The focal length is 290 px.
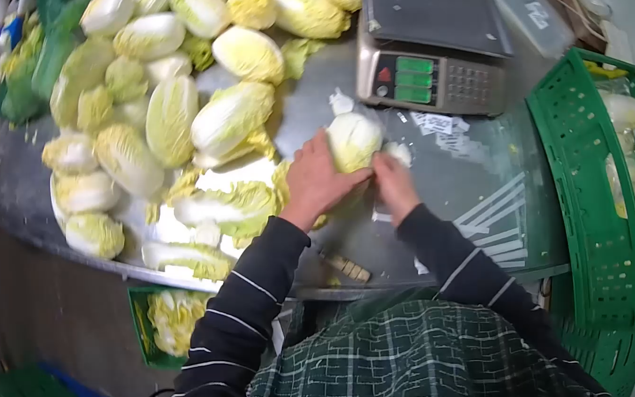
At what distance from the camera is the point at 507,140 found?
1.809 ft

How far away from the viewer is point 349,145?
455 millimetres

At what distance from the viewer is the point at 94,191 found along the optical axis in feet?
1.60

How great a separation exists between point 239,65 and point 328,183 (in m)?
0.30

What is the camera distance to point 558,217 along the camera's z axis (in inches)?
20.22

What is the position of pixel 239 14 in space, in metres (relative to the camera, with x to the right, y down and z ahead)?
(-0.162, -0.355, 0.473)

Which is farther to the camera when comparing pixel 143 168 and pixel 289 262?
pixel 143 168

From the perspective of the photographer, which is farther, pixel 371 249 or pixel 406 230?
pixel 371 249

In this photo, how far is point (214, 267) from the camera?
0.52m

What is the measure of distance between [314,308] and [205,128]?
0.40m

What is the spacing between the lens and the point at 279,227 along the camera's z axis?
0.37 meters

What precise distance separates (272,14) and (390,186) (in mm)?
420

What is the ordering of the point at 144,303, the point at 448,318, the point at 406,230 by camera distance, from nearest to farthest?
1. the point at 448,318
2. the point at 406,230
3. the point at 144,303

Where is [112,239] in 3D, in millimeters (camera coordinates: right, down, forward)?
(-408, 92, 468)

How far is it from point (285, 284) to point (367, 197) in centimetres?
24.5

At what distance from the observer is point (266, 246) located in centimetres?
35.6

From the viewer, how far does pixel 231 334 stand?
0.984ft

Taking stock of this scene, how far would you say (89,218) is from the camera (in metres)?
0.45

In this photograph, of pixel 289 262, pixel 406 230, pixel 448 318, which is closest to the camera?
pixel 448 318

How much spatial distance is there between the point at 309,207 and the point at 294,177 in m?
0.06

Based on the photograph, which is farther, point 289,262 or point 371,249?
point 371,249

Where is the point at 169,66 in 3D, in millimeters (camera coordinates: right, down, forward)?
(-322, -270, 513)

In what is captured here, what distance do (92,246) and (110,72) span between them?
1.176ft
